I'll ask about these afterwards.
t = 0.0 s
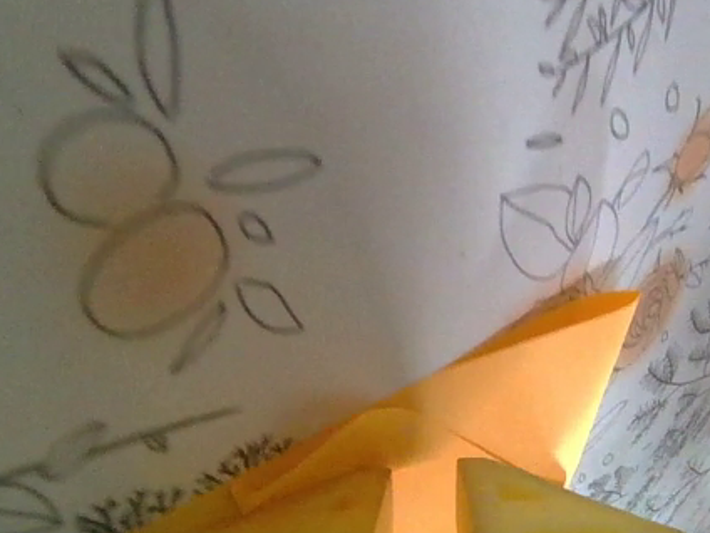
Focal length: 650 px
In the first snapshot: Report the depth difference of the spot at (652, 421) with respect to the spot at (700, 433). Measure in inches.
-2 in
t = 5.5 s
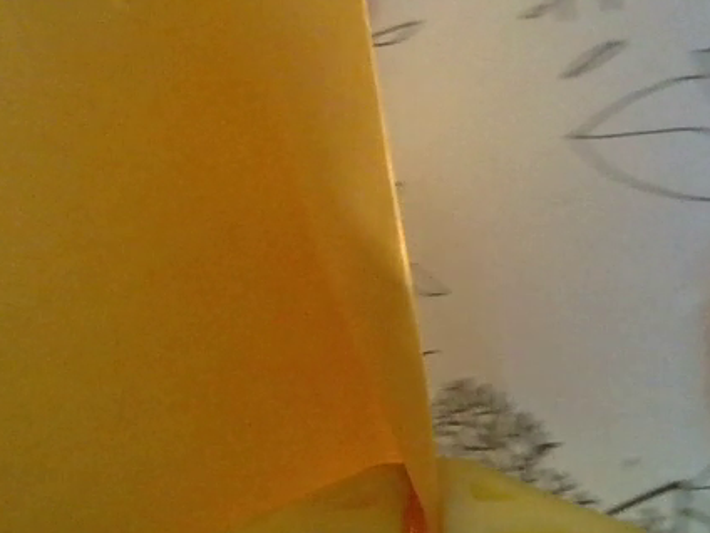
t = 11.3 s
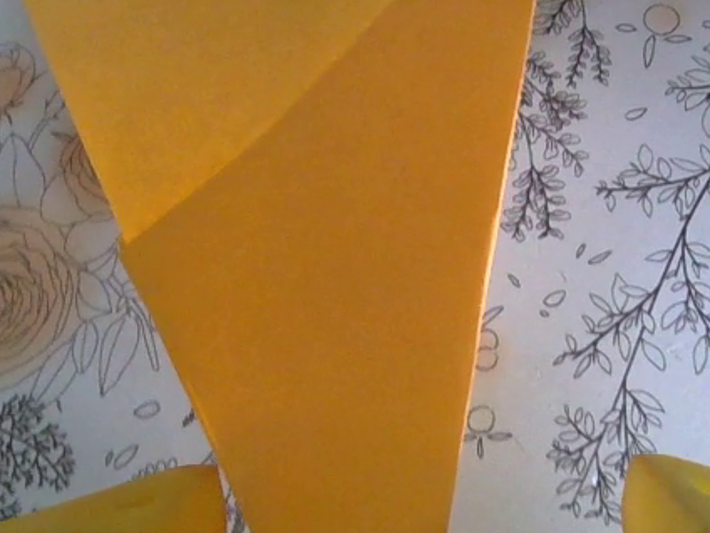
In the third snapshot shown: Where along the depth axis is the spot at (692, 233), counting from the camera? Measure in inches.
6 in
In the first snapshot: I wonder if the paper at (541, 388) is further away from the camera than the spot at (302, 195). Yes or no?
yes
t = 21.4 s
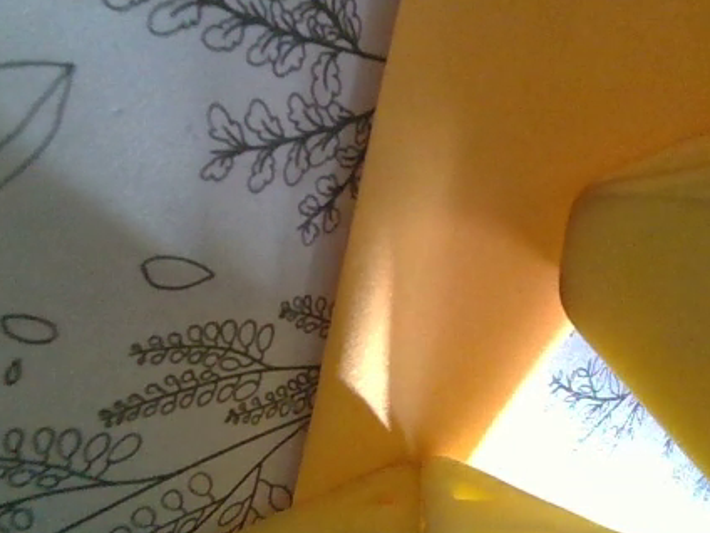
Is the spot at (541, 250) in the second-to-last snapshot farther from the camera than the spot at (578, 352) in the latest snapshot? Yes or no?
yes
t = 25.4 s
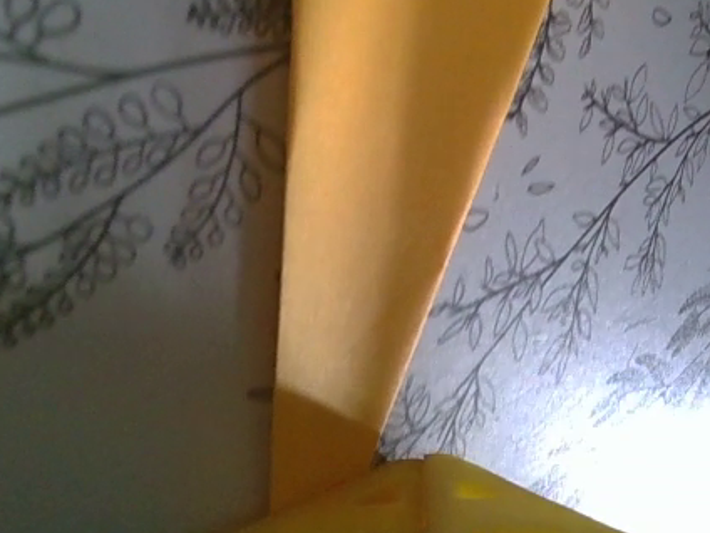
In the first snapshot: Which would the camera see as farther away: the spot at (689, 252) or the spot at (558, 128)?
the spot at (689, 252)
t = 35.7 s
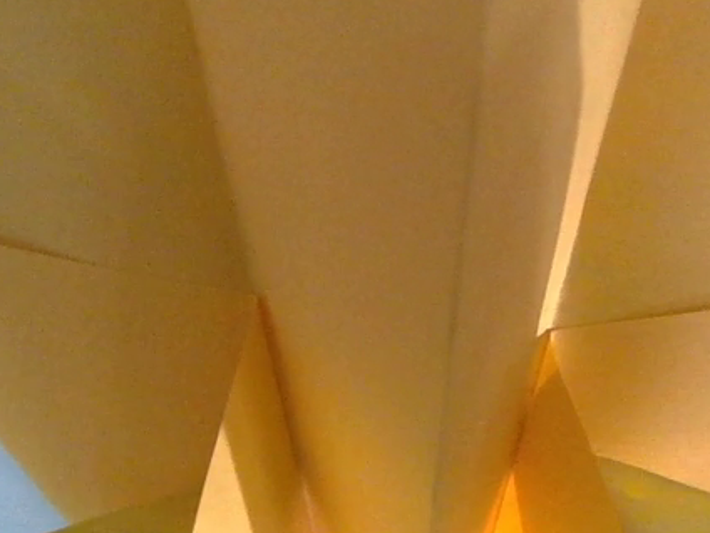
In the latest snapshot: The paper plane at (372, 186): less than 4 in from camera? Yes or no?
yes
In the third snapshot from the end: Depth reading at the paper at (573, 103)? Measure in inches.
3 in
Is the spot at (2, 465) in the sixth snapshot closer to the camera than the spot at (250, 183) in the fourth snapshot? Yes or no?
no
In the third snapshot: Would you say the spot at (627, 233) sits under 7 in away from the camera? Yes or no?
yes
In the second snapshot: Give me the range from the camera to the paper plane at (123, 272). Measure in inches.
6 in
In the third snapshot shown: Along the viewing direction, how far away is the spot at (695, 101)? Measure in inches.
6 in
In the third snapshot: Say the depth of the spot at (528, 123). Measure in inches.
6 in
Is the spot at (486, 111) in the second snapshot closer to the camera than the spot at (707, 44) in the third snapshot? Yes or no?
yes
